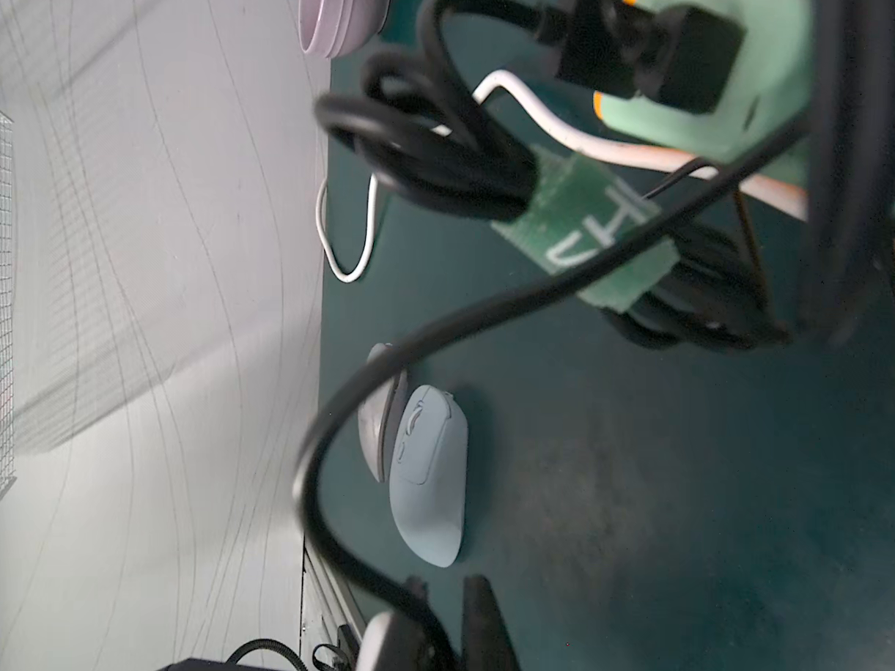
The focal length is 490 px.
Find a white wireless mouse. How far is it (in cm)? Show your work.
Location: (429, 451)
Endpoints: (422, 558), (431, 386)
Span in the image = √((431 - 422)² + (558 - 386)²) = 172 px
Physical span ≈ 10.1 cm
Depth = focal length × physical span / span in the image = 490 × 10.1 / 172 = 28.8 cm
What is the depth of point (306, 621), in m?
0.689
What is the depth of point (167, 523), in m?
0.635
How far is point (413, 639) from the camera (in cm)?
7.9
